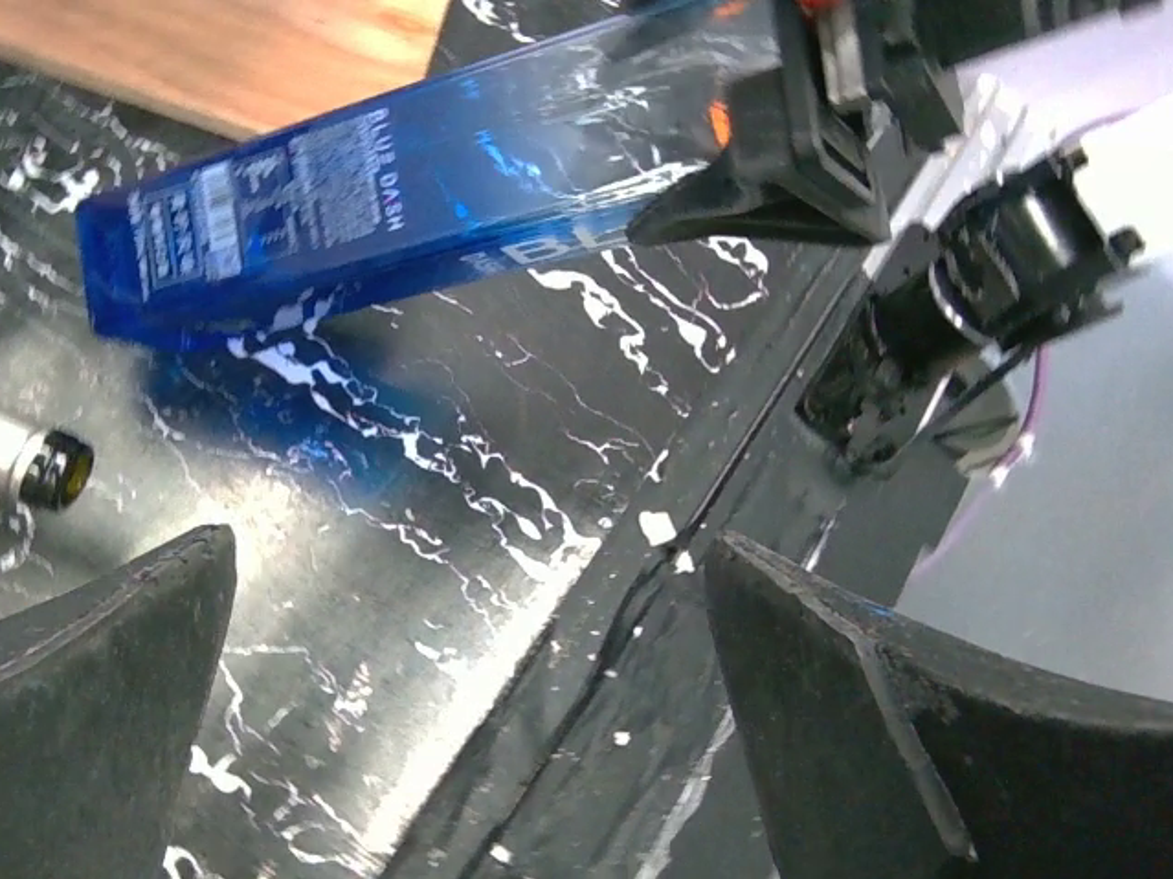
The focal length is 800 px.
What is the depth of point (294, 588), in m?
0.361
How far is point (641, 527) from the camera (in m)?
0.423
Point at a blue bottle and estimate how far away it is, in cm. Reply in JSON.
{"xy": [480, 175], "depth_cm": 25.6}
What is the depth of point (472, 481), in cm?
40.2
